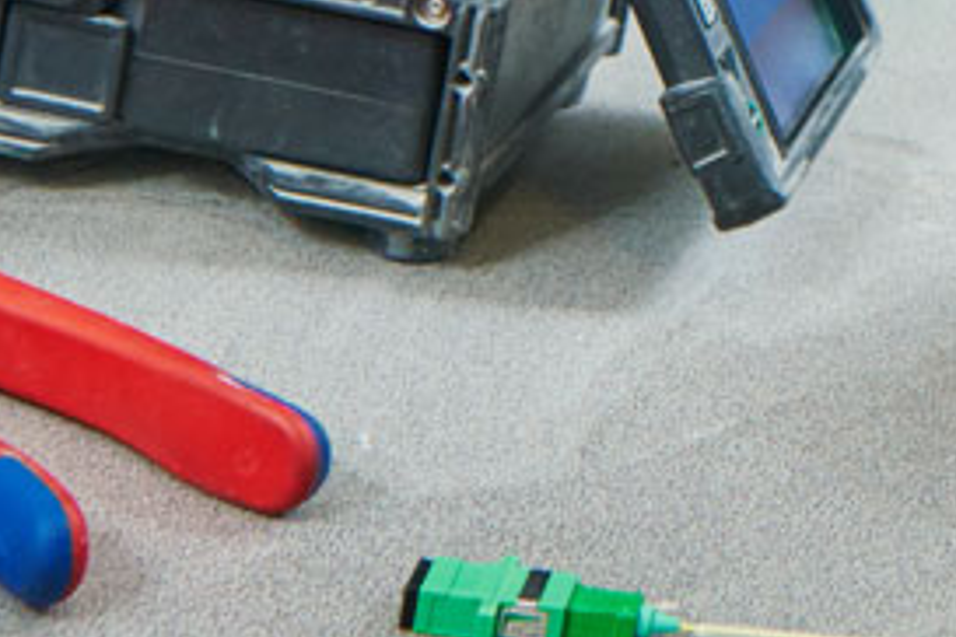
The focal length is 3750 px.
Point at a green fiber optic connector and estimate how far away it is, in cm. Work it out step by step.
Location: (523, 607)
Edges: (407, 593), (681, 624)
Size in the image = √((681 − 407)² + (624 − 593)²) = 276 px
Physical size ≈ 5.5 cm
Depth = focal length × physical size ÷ size in the image = 3750 × 5.5 ÷ 276 = 74.7 cm
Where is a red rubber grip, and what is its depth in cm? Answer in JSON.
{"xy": [71, 362], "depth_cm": 77.9}
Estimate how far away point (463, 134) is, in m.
0.851
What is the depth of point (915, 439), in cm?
83.3
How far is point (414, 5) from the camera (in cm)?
84.2
